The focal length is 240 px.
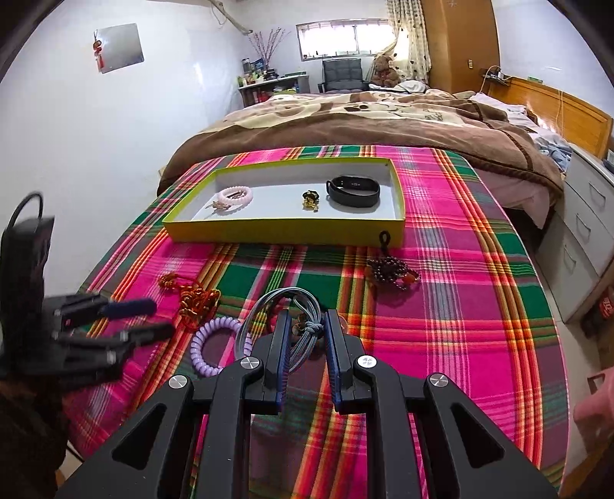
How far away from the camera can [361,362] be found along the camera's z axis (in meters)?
0.078

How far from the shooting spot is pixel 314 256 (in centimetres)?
22.1

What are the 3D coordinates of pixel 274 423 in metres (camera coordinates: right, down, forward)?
(-0.019, 0.103, 0.119)

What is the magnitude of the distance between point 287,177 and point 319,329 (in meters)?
0.269

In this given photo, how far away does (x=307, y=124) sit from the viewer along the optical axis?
782 mm

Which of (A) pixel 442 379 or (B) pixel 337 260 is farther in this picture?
(B) pixel 337 260

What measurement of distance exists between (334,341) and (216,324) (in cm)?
11.7

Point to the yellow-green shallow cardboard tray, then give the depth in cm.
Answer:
(284, 230), 22.3 cm

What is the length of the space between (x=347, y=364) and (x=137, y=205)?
5.627ft

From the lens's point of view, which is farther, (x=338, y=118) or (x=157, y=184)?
(x=157, y=184)

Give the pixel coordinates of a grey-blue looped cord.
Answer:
(296, 330)

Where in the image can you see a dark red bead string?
(392, 271)

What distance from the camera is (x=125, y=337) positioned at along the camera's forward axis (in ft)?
0.409

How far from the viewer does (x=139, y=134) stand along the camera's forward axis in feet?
3.803

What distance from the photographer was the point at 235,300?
0.196 m

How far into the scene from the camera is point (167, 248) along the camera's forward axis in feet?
0.884

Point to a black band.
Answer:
[353, 191]

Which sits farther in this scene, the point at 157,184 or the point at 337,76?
the point at 337,76

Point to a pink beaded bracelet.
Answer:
(235, 197)

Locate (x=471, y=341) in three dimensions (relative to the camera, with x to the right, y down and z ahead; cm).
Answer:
(12.2, 6.1, 13.4)

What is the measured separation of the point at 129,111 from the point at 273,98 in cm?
106.8

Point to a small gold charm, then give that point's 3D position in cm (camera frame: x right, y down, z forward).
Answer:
[311,200], at (0.7, -6.6, 27.0)

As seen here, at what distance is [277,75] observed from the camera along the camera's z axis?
7.070 feet
